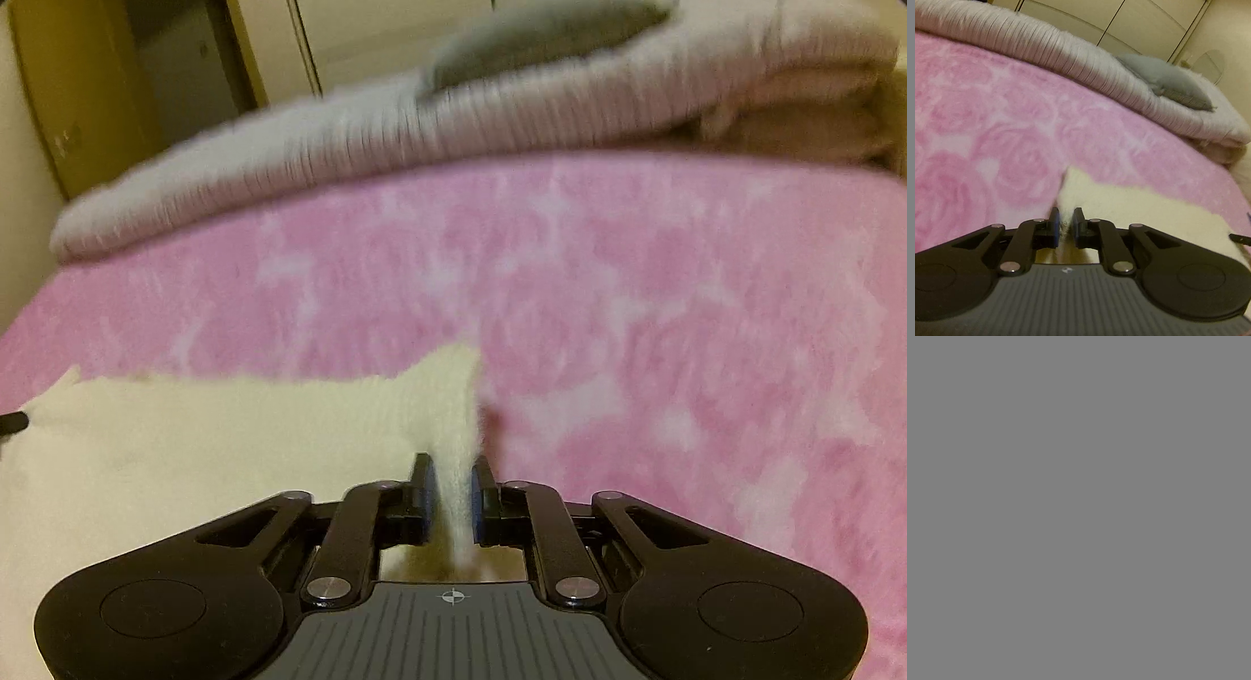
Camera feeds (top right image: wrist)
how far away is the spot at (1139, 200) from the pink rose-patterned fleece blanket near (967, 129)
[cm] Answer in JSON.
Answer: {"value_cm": 23.2}
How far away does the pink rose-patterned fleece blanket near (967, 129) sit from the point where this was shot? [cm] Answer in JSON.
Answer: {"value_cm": 19.2}
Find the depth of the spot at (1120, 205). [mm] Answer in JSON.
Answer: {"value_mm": 225}
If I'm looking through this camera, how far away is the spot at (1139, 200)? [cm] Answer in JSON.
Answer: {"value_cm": 25.1}
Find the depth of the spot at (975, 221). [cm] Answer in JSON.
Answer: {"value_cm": 13.1}
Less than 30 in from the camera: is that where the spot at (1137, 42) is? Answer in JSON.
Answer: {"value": false}
